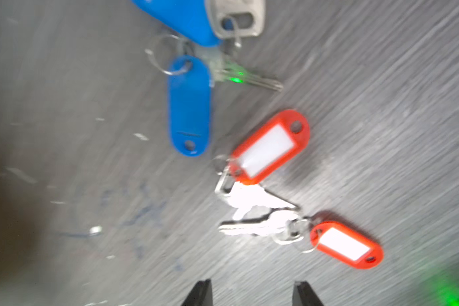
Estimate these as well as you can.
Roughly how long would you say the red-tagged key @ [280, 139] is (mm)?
That's around 49 mm.
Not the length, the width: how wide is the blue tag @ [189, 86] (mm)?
Somewhere near 22 mm.
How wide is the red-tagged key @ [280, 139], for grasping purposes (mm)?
The red-tagged key @ [280, 139]: about 22 mm.
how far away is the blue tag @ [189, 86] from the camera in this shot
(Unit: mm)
That's 112 mm.
